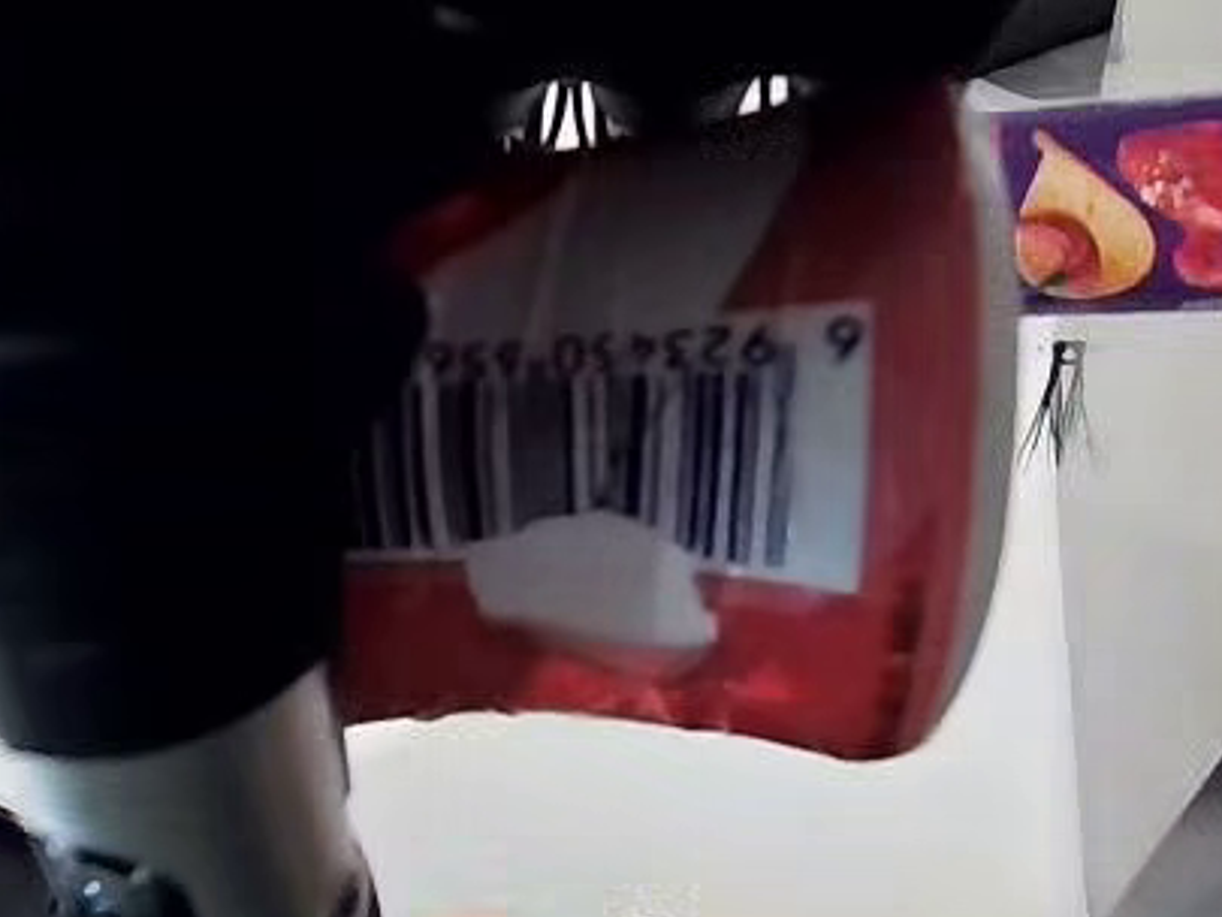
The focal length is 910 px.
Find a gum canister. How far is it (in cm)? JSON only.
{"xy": [689, 469], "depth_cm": 7.4}
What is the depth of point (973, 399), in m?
0.067
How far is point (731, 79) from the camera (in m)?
0.070
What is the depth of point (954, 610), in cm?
7.2
